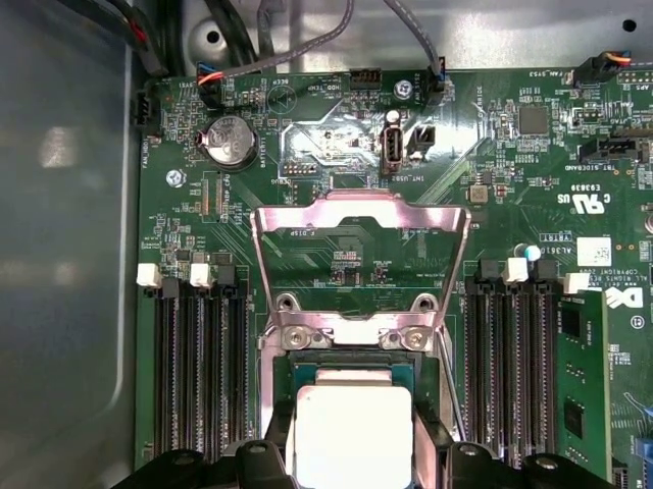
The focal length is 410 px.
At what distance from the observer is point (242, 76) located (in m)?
0.170

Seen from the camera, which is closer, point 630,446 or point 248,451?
point 248,451

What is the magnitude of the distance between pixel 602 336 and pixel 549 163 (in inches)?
2.80

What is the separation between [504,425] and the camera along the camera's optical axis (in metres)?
0.155

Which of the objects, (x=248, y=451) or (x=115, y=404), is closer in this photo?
(x=248, y=451)

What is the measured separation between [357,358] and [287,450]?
0.050m

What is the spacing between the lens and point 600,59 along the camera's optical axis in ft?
0.486

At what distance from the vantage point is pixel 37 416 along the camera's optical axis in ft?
0.388

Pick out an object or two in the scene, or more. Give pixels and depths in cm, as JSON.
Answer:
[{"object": "chip", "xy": [352, 418], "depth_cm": 13.7}, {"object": "cpu cover", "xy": [362, 209], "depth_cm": 10.8}]

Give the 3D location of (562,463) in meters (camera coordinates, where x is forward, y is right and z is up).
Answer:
(0.093, 0.055, -0.050)

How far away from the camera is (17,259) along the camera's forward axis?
11.1cm

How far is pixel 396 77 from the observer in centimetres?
16.6

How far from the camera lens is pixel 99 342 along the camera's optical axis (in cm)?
14.8

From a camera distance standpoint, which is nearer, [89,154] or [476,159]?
[89,154]

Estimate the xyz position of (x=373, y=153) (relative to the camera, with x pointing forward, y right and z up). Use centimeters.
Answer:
(16.6, 2.0, 4.0)

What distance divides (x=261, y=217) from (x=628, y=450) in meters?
0.166

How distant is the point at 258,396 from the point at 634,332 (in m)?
0.150

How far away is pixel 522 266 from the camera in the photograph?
0.142m
